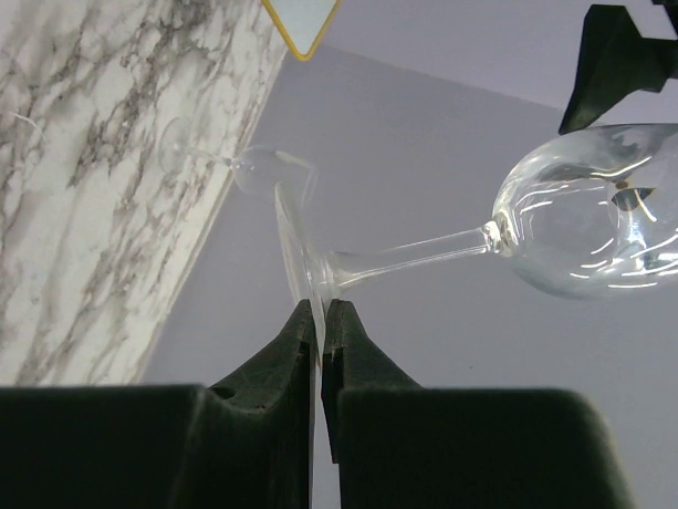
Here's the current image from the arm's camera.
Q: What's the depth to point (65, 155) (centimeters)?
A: About 36.5 centimeters
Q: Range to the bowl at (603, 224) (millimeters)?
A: About 161 millimeters
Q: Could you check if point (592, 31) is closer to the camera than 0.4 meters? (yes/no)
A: Yes
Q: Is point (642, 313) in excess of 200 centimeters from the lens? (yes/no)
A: No
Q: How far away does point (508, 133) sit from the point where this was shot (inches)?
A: About 34.2 inches
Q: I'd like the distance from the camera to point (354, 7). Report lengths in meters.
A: About 0.817 meters
